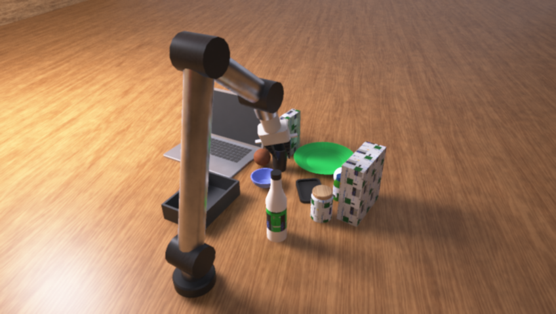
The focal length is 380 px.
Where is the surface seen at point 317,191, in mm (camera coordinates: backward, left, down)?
(-1168, -119, 105)

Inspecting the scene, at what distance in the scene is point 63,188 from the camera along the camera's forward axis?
1377 millimetres

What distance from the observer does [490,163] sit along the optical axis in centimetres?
149.0

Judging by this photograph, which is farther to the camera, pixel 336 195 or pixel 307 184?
pixel 307 184

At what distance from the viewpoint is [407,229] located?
1174 mm

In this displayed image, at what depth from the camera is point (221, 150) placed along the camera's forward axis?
61.78 inches

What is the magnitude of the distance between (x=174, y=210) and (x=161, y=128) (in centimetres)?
69.4

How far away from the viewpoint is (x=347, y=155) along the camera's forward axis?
1520mm

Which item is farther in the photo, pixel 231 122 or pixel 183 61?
pixel 231 122

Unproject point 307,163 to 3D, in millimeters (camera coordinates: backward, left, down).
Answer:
(-1491, -116, 27)

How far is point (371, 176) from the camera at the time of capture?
45.49 inches

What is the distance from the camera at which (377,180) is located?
123.0cm

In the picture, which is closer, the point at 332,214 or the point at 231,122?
the point at 332,214

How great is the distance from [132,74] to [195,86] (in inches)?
71.78

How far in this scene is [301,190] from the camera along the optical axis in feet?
4.41

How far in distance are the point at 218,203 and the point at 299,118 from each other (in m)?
0.51

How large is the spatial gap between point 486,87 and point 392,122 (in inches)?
29.97
